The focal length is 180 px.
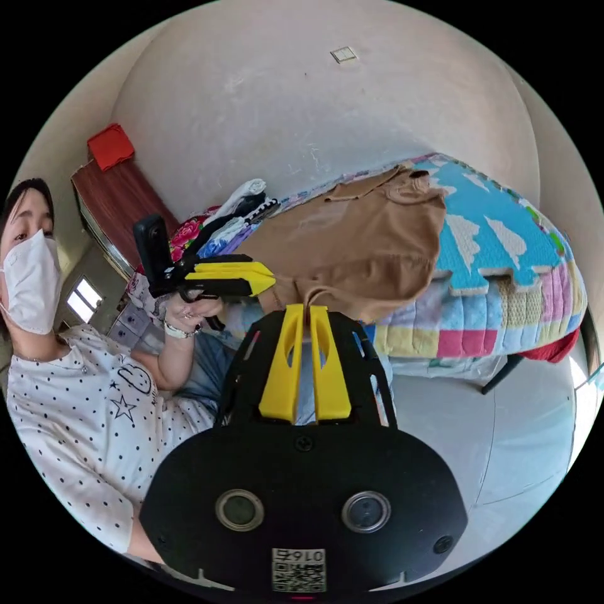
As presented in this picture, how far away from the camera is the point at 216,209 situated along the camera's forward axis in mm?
1471

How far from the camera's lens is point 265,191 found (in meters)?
1.341

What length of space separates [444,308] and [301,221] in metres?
0.609

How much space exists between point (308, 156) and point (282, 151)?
0.211 m

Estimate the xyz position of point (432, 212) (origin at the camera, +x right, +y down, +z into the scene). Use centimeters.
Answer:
(26.3, -19.1, 27.7)

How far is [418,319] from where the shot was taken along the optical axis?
0.244 meters

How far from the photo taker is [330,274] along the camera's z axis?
1.077 ft

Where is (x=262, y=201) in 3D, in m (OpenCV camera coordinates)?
(-0.328, -0.812, 1.218)

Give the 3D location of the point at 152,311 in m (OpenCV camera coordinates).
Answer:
(-1.052, 0.037, 0.962)

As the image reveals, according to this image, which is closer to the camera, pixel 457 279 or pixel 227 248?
pixel 457 279

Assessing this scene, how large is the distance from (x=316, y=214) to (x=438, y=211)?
461mm

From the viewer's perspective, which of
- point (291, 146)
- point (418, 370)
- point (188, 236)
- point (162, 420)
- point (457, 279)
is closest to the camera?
point (457, 279)

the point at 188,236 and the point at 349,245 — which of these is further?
the point at 188,236

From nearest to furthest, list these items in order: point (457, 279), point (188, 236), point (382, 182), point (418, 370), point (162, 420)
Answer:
point (457, 279), point (162, 420), point (418, 370), point (382, 182), point (188, 236)

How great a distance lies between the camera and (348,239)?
376 millimetres

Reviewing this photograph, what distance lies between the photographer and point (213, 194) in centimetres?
147.4

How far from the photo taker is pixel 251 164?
116.6 cm

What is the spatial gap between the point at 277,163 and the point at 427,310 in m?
1.496

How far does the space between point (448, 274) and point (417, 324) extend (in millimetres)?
93

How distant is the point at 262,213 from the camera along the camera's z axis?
1188mm

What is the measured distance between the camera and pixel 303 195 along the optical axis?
123.0cm

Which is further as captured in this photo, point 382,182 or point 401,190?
point 382,182

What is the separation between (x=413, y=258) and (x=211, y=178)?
1.924m
